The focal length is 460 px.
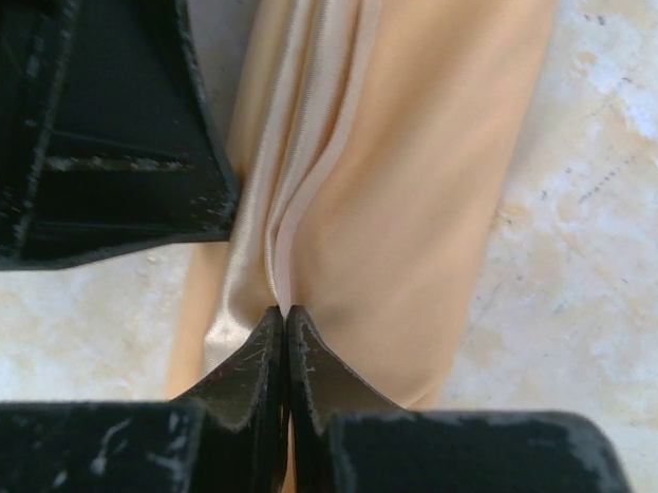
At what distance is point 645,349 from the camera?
178mm

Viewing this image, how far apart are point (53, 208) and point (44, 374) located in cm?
10.2

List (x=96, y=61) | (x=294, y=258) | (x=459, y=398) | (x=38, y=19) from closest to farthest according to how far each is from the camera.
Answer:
(x=38, y=19), (x=96, y=61), (x=294, y=258), (x=459, y=398)

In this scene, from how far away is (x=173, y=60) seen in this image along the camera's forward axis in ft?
0.321

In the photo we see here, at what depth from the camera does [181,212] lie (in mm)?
127

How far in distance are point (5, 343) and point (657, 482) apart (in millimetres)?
258

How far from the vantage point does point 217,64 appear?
15.3cm

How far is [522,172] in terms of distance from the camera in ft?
0.544

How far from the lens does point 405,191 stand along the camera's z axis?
5.91 inches

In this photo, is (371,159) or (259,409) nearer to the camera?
(259,409)

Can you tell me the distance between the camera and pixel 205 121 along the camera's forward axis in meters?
0.114

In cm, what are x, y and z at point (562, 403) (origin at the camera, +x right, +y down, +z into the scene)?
(8.9, 6.0, 17.9)

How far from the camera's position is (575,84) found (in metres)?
0.163

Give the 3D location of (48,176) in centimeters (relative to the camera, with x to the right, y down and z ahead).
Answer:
(-5.7, -1.4, 8.9)

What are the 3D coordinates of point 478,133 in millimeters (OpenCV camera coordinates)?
(49, -37, 153)

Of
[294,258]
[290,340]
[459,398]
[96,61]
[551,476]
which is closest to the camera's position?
[551,476]

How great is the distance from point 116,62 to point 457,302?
0.416ft

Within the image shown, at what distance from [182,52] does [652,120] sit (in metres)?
0.160

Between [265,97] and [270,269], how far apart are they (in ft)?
0.181

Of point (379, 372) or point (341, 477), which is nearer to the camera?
point (341, 477)

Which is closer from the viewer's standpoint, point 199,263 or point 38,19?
point 38,19

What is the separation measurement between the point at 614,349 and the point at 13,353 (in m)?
0.226

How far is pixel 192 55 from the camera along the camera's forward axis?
0.098 meters
